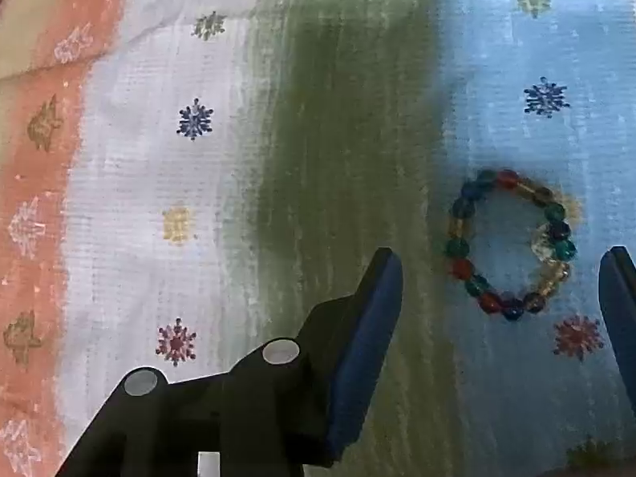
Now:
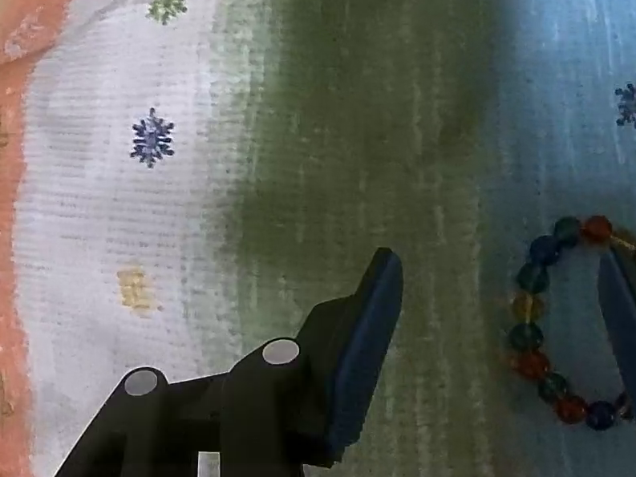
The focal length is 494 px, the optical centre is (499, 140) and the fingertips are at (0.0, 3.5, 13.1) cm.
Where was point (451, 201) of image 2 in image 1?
[408, 161]
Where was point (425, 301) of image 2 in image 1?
[387, 224]
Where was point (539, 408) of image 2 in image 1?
[467, 301]
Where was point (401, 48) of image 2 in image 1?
[376, 62]
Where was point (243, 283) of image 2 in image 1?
[262, 212]
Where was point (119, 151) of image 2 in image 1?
[167, 129]
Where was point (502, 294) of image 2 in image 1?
[441, 220]
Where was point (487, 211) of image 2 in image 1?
[432, 165]
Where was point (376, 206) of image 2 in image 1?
[357, 164]
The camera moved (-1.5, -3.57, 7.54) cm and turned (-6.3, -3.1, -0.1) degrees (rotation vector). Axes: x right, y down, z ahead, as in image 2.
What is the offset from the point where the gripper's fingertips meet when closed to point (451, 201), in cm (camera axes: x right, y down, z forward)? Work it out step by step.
Match in image 1: (408, 161)
Lens distortion: small
Without the rotation = (408, 161) rotated by (6.3, 3.1, 0.1) degrees = (435, 107)
Shift in y = 107 - 201 = -94 px
Pixels from centre = 107 - 140 = -33 px
Depth = (focal length * move down - pixels from centre * move ahead) / shift = (494 * (-3.57) - (-33) * 7.54) / (-94) = (-1763.58 - (-248.82)) / (-94) = -1514.76 / (-94) = 16.1 cm
Right of the camera = (x - centre x) * depth / focal length = (451 - 499) * 16.1 / 494 = -1.6 cm
Down from the camera = (y - centre y) * depth / focal length = (201 - 140) * 16.1 / 494 = 2.0 cm
From the fingertips = (right, down, depth) - fingertips = (-1.6, 2.0, 16.1) - (0.0, 3.5, 13.1) = (-1.6, -1.5, 3.0) cm
If I closed now, would that point be between the fingertips? no
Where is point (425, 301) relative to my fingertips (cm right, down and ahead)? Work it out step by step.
Match in image 1: (387, 224)
Lens distortion: small
Without the rotation = (387, 224) rotated by (6.3, 3.1, 0.1) degrees = (416, 168)
Shift in y = 168 - 301 = -133 px
Pixels from centre = 168 - 140 = 28 px
Depth = (focal length * move down - pixels from centre * move ahead) / shift = (494 * (-3.57) - 28 * 7.54) / (-133) = (-1763.58 - 211.12) / (-133) = -1974.7 / (-133) = 14.8 cm
Right of the camera: about -2.3 cm
Down from the camera: about 5.0 cm
From the fingertips = (right, down, depth) - fingertips = (-2.3, 5.0, 14.8) - (0.0, 3.5, 13.1) = (-2.3, 1.5, 1.7) cm
If I closed now, would that point be between the fingertips? no
